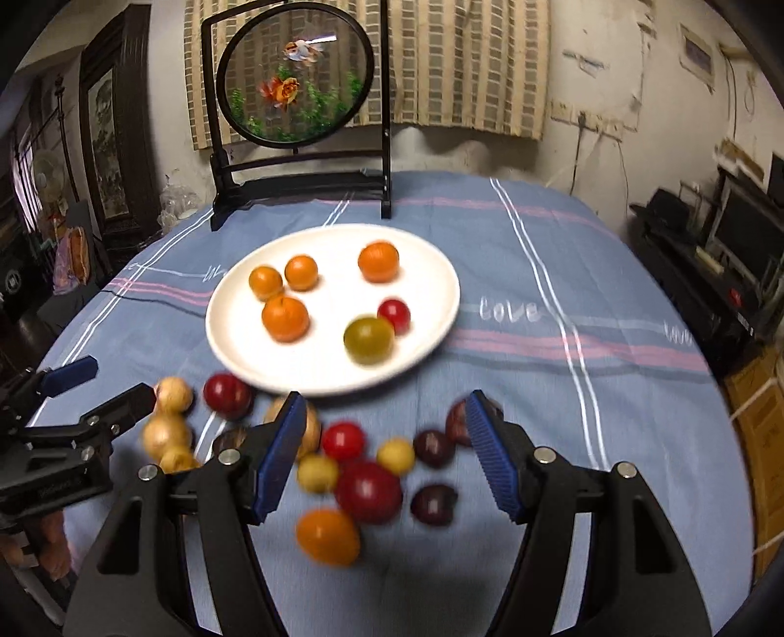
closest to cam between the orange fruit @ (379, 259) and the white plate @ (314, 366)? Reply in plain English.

Out of the orange fruit @ (379, 259) and the white plate @ (314, 366), closest to the camera is the white plate.

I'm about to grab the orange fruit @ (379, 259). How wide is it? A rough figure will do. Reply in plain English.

Edge to edge, the orange fruit @ (379, 259) spans 0.04 m.

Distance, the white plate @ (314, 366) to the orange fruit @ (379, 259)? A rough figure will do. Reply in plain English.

The actual distance between the white plate @ (314, 366) and the orange fruit @ (379, 259) is close to 0.13 m.

